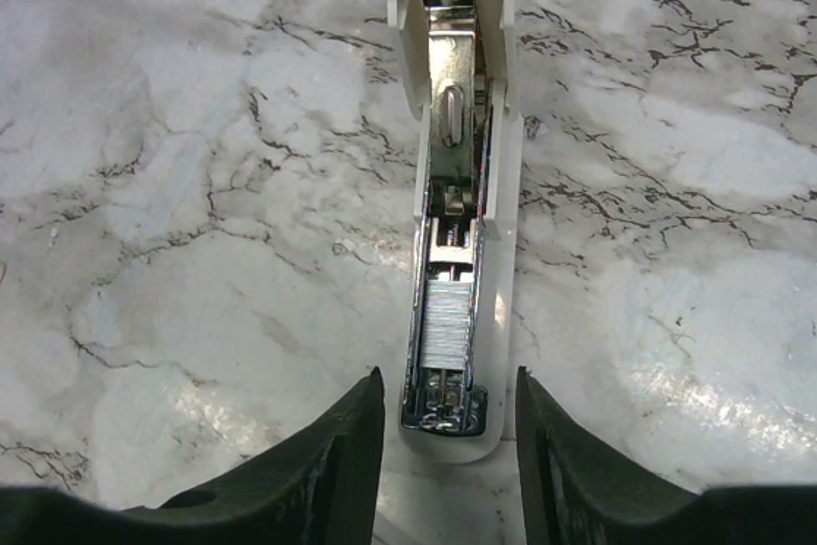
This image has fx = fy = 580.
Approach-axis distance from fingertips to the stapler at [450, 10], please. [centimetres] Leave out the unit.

5.3

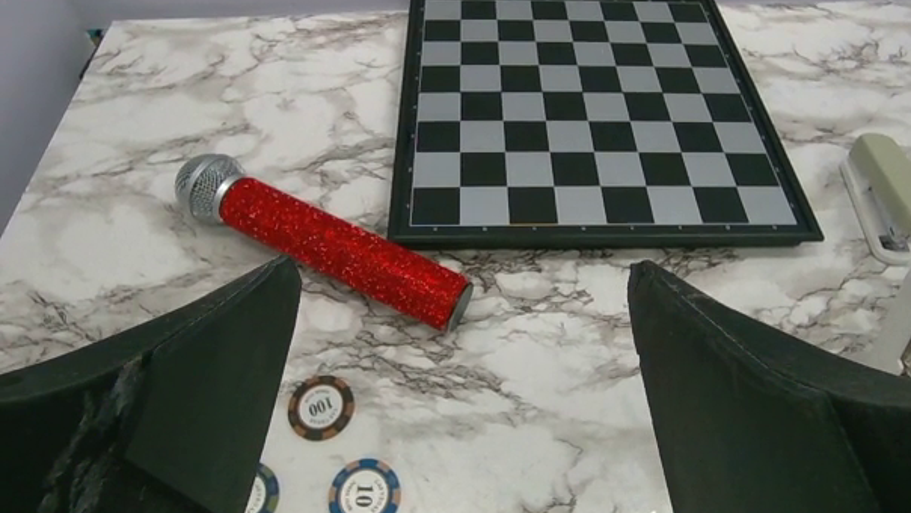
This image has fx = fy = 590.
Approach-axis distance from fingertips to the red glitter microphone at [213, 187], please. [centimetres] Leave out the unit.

19.1

